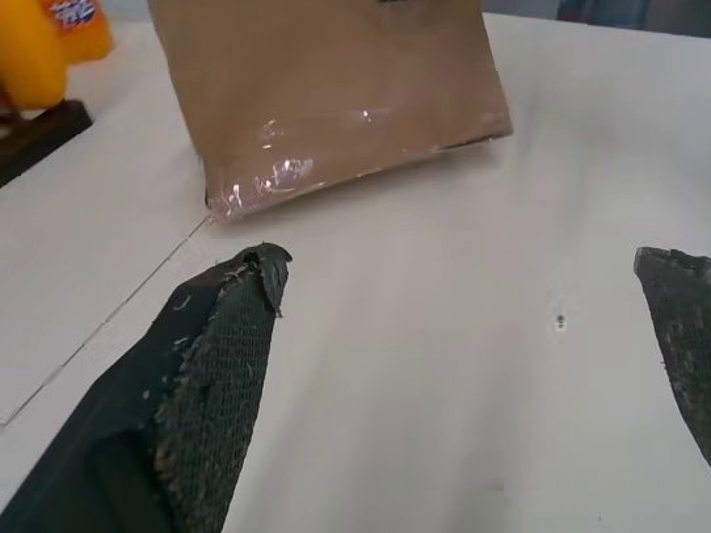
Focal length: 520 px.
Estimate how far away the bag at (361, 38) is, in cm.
32.9
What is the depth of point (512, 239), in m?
0.32
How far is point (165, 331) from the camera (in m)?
0.07
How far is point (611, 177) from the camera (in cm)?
36.5
